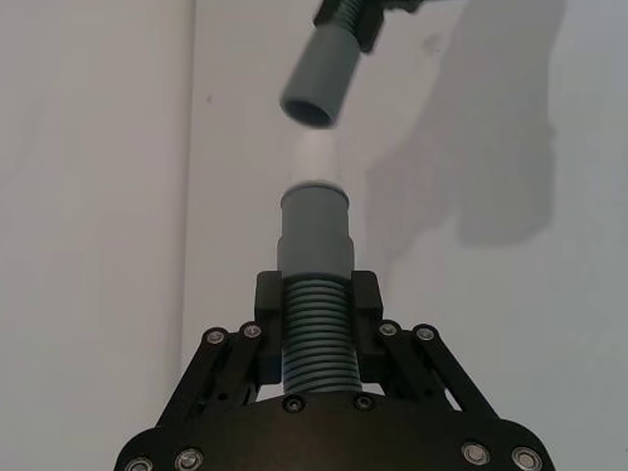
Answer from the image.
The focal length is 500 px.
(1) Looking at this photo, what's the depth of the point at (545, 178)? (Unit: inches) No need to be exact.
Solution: 11 inches
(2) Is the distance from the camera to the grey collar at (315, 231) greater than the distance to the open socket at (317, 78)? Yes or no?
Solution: No
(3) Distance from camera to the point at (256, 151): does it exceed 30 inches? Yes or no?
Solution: No
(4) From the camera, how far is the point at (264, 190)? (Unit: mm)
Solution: 418 millimetres
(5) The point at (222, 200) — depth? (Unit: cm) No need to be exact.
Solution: 44 centimetres
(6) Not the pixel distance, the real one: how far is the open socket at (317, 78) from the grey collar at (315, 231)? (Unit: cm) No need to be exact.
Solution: 7 centimetres
